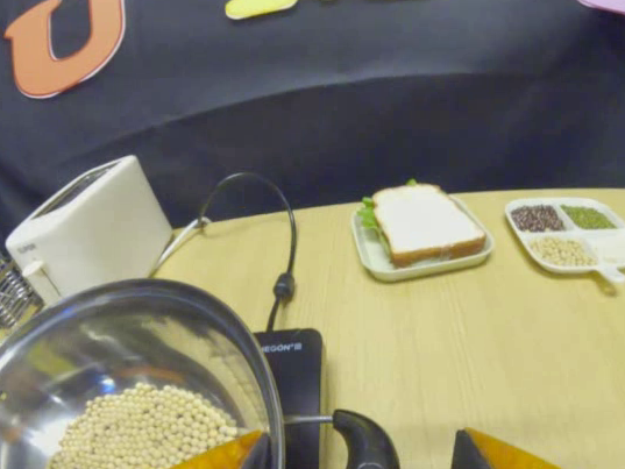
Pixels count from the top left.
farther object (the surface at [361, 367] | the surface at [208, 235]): The surface at [208, 235]
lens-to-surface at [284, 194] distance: 26.1 in
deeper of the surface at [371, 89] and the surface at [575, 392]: The surface at [371, 89]
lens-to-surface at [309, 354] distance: 9.6 in
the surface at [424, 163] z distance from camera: 24.4 in
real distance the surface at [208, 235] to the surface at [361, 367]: 14.0 in
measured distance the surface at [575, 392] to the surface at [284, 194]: 22.0 in
